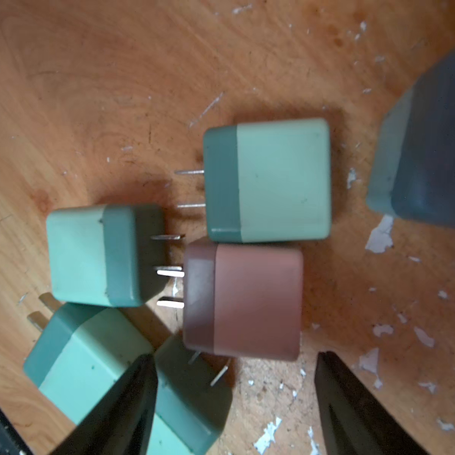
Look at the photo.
What is the up/down distance the TCP must travel in the tool frame to align with the teal plug at (267, 160)?
7 centimeters up.
How far forward is the teal plug at (267, 160), measured from the fingertips along where the gripper points?
About 3 centimeters.
Left/right offset of the teal plug at (267, 160) with respect to the end effector?
1 centimeter right.
